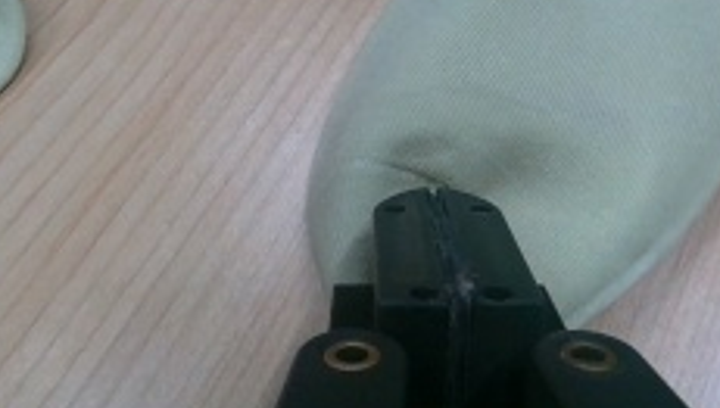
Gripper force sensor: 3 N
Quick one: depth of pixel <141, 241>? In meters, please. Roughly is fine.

0.12

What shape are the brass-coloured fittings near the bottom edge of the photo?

Round, like rings

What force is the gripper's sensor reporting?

The gripper's force sensor reports 3 N.

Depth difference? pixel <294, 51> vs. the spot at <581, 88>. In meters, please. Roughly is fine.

0.03

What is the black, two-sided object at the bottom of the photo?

A gripper

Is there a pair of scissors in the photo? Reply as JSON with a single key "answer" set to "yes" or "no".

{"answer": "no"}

